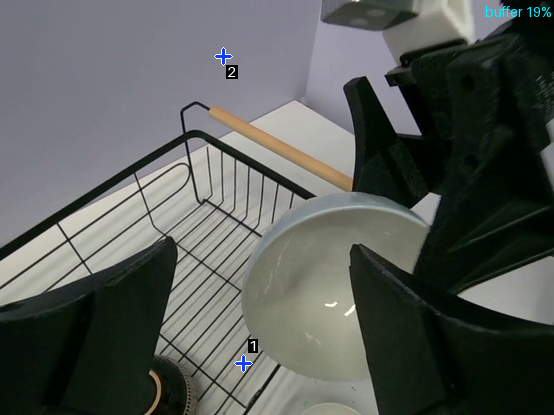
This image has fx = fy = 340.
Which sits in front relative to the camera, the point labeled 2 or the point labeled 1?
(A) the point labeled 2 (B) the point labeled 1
(B) the point labeled 1
